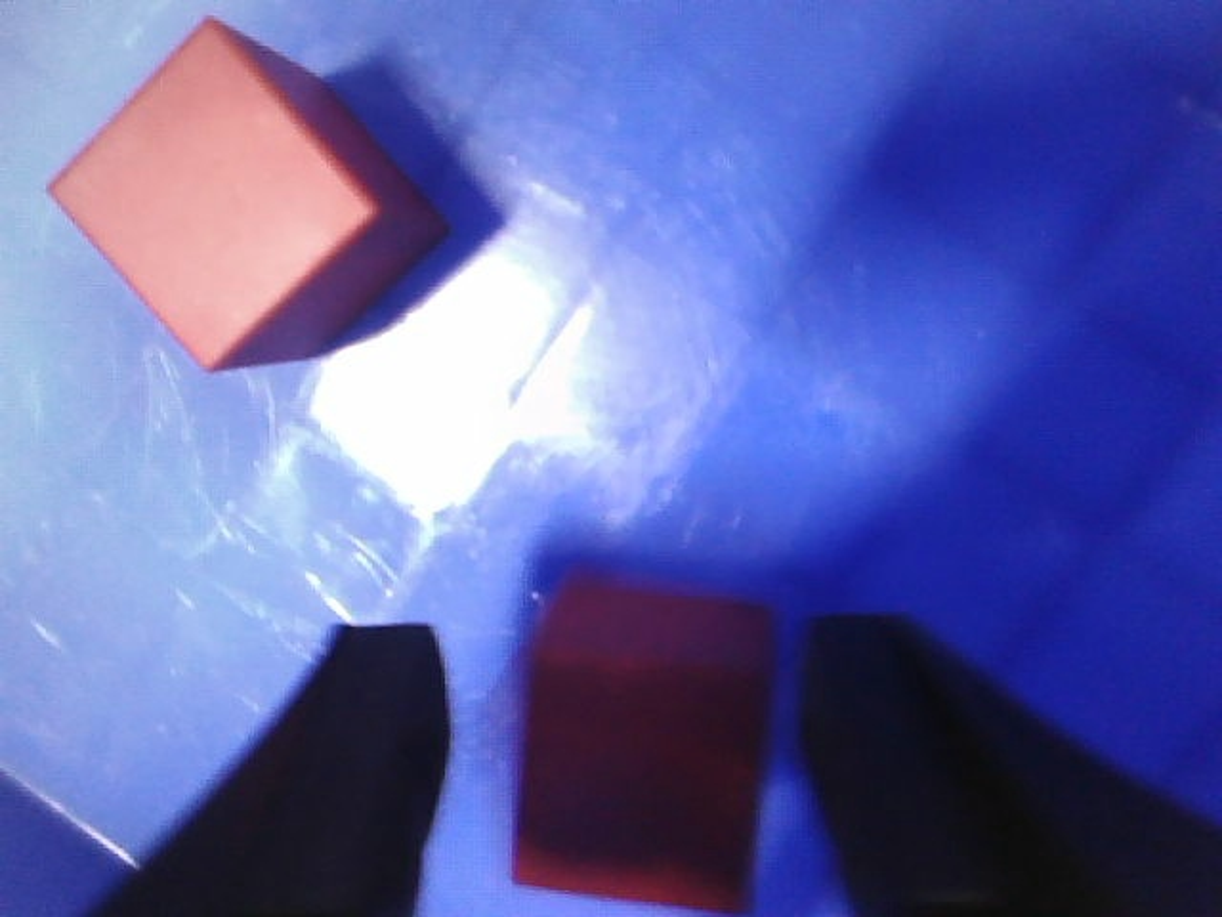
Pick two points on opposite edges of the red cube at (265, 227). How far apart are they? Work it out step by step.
Physical size ≈ 4.6 cm
Endpoints: (141, 87), (349, 321)
Apparent size = sqrt((349 - 141)^2 + (321 - 87)^2) = 313 px
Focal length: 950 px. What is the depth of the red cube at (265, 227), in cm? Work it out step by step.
Depth = focal length * physical size / apparent size = 950 * 4.6 / 313 = 14.0 cm
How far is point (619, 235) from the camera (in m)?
0.170
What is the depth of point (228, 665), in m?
0.176
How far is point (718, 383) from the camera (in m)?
0.171
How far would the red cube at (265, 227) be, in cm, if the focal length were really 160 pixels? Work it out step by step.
Depth = focal length * physical size / apparent size = 160 * 4.6 / 313 = 2.4 cm
